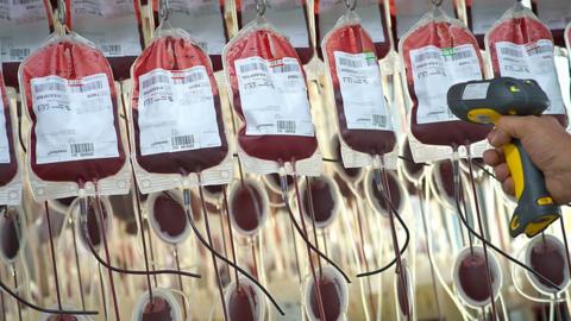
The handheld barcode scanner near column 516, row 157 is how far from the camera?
172.6 cm, roughly.
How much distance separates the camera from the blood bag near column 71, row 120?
About 180.5 cm from the camera.
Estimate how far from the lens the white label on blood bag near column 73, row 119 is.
It's 180.7 cm away.
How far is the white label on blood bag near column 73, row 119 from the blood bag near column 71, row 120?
~0.3 cm
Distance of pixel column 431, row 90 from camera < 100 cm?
Nope
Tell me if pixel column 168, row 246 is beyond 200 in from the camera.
Nope
